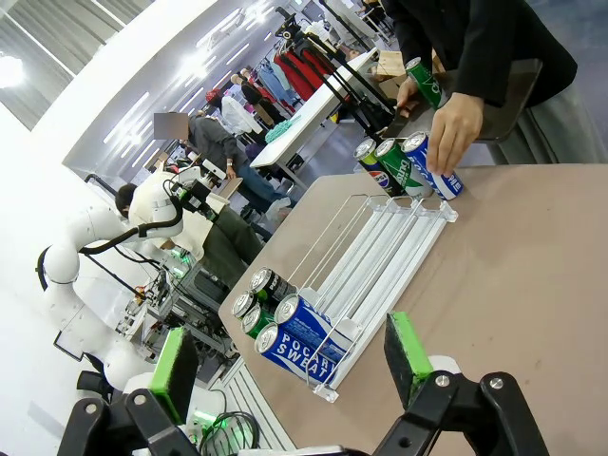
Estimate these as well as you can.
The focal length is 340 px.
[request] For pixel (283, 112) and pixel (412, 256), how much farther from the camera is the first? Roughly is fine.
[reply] 3656 millimeters
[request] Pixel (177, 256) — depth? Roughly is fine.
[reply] 2831 millimeters
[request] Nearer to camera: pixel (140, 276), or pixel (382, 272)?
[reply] pixel (382, 272)
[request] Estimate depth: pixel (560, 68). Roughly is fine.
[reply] 586 millimeters
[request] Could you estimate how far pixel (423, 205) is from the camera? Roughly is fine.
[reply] 647 millimeters
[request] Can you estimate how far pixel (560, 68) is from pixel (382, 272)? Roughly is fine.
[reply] 662 millimeters
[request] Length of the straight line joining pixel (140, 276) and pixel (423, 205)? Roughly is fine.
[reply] 3220 millimeters
